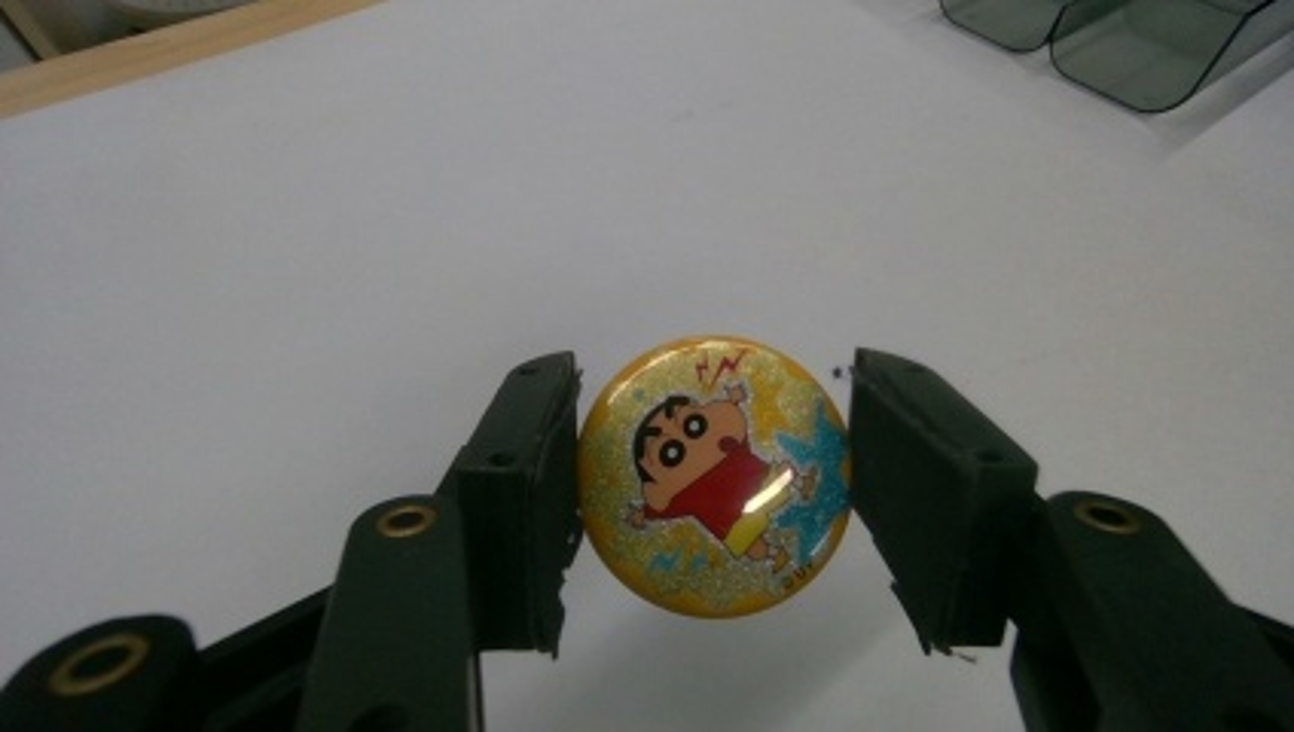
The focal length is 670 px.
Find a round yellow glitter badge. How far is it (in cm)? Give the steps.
Pixel: (712, 437)
Edges: (714, 340), (714, 617)
Apparent size = 617 − 340 = 277 px
Real size ≈ 3.7 cm
Depth = focal length × real size / apparent size = 670 × 3.7 / 277 = 8.9 cm
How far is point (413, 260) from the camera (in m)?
0.227
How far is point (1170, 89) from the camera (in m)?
0.260
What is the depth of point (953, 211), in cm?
23.7
